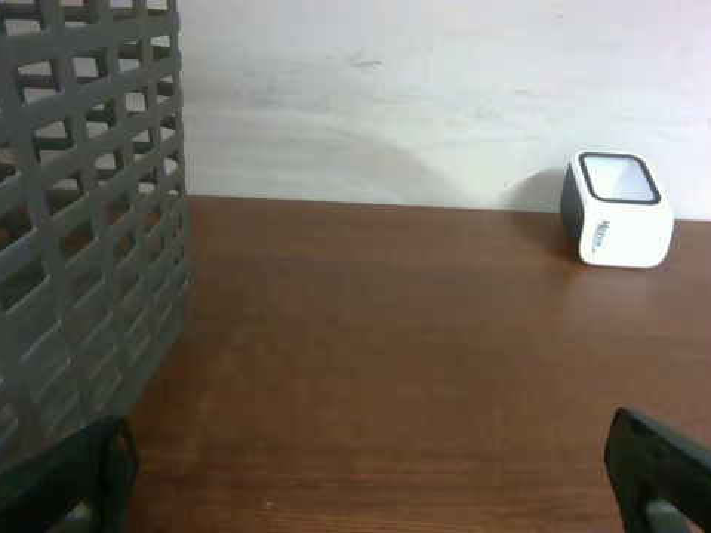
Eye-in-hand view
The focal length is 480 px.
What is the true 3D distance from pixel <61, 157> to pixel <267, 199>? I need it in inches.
~17.4 inches
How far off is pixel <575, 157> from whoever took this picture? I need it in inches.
~21.1 inches
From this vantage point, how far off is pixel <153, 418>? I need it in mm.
~319 millimeters
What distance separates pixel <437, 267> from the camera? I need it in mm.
~489 millimeters
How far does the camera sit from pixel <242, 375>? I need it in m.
~0.355 meters
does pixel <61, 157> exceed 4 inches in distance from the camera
yes
